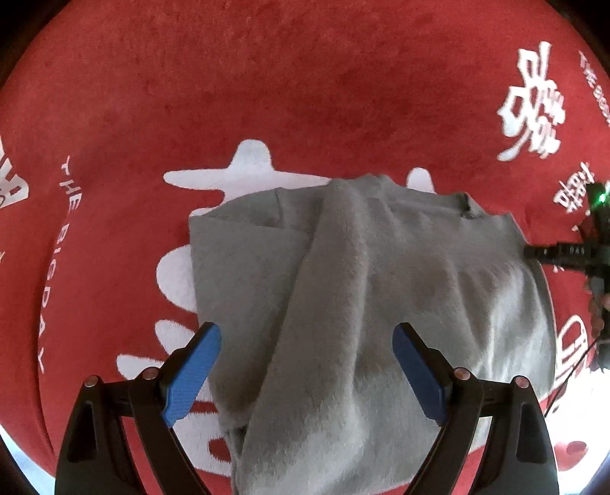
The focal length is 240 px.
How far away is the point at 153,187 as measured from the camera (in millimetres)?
206

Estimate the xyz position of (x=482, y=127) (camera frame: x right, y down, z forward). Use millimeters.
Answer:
(194, -145, 174)

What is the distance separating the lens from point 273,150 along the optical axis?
217 mm

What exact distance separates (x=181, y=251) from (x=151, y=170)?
114 mm

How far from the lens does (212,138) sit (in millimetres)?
193

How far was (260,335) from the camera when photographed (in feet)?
0.51

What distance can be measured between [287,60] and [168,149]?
0.476 feet

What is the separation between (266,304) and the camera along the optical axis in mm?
163

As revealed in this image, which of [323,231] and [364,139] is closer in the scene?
[323,231]

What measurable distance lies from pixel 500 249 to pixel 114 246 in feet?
1.46

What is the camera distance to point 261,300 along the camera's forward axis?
0.16 metres

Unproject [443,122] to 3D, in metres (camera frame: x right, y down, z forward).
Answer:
(0.138, -0.139, 0.179)

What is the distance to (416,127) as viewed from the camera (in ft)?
0.62

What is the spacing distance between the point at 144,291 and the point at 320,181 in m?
0.20

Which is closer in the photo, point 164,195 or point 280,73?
point 280,73

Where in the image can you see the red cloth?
(305, 95)

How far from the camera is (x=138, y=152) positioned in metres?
0.18

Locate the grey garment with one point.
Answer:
(366,305)

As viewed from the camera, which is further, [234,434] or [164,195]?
[164,195]
